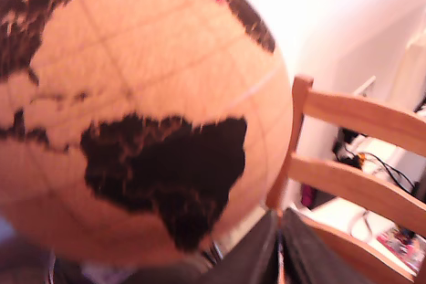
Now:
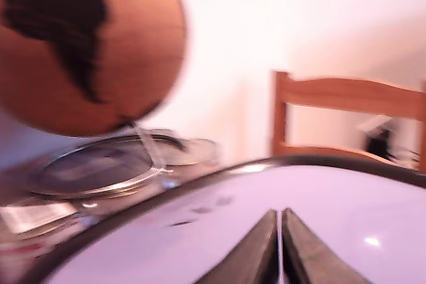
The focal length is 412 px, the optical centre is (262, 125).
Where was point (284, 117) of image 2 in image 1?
[296, 127]
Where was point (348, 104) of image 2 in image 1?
[372, 131]
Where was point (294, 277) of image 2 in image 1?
on the gripper
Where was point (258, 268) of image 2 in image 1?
on the gripper
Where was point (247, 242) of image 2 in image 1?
on the gripper
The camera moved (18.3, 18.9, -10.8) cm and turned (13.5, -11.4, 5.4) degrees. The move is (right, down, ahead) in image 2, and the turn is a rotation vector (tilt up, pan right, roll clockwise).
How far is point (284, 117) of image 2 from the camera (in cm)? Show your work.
Same point in image 1: (296, 127)
Lens distortion: small
With the camera's turn undone = (296, 127) rotated by (-13.5, 11.4, -5.4) degrees = (388, 221)
Shift in x = 388 - 284 = 104 px
Pixels from centre = 388 - 262 = 126 px
Depth = (focal length * move right - pixels from centre * move ahead) / shift = (412 * 18.3 - 126 * (-10.8)) / 104 = (7539.6 - (-1360.8)) / 104 = 8900.4 / 104 = 85.6 cm
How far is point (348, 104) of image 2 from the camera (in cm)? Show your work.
Same point in image 1: (372, 131)
Lens distortion: small
With the camera's turn undone = (372, 131) rotated by (-13.5, 11.4, -5.4) degrees = (476, 219)
Shift in x = 476 - 348 = 128 px
Pixels from centre = 476 - 262 = 214 px
Depth = (focal length * move right - pixels from centre * move ahead) / shift = (412 * 18.3 - 214 * (-10.8)) / 128 = (7539.6 - (-2311.2)) / 128 = 9850.8 / 128 = 77.0 cm
